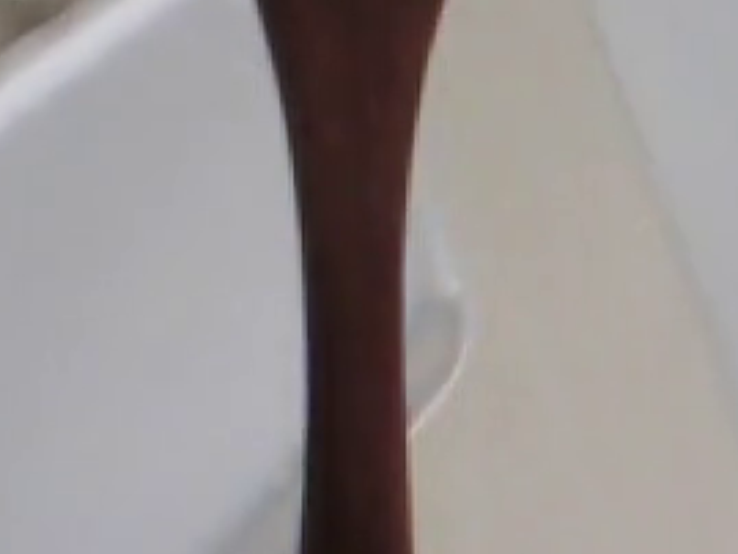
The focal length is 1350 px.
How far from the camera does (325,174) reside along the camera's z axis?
10.7 cm

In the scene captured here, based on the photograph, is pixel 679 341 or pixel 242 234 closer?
pixel 242 234

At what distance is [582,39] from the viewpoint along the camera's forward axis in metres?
0.579

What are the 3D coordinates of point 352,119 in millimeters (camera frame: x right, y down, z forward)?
(-1, -12, 107)

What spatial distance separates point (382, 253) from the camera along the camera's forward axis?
0.351ft

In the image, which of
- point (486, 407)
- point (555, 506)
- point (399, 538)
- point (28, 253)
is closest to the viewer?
point (399, 538)

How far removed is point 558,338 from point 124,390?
0.241m

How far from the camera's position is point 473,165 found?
1.709 feet

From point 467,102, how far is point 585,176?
92 mm

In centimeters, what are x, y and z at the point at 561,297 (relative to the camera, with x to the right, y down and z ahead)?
(8.2, 0.9, 57.6)

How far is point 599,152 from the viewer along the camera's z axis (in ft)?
1.953

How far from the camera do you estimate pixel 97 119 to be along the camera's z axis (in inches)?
14.87

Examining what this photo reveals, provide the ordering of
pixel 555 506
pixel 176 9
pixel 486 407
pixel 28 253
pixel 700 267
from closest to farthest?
1. pixel 28 253
2. pixel 176 9
3. pixel 486 407
4. pixel 555 506
5. pixel 700 267

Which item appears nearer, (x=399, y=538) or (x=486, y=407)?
(x=399, y=538)

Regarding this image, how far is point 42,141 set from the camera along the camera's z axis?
363mm

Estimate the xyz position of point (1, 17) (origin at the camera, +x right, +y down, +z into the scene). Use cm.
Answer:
(-9.4, -6.6, 35.3)

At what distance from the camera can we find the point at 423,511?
504mm

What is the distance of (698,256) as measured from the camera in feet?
2.125

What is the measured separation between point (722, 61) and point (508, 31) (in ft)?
0.307

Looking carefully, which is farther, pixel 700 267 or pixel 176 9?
pixel 700 267

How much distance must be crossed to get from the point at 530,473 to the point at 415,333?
4.16 inches
